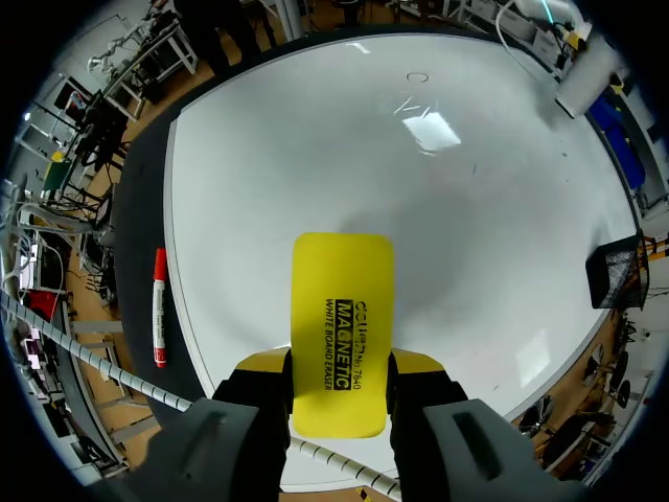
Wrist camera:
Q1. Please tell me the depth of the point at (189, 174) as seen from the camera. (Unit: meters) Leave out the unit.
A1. 0.215

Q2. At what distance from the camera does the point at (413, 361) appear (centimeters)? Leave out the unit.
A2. 8.3

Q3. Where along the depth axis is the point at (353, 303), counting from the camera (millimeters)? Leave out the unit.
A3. 95

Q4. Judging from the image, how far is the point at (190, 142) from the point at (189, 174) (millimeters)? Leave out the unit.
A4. 62

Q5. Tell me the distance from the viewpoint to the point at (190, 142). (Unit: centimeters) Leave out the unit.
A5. 22.6

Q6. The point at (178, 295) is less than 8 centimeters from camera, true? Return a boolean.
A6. false

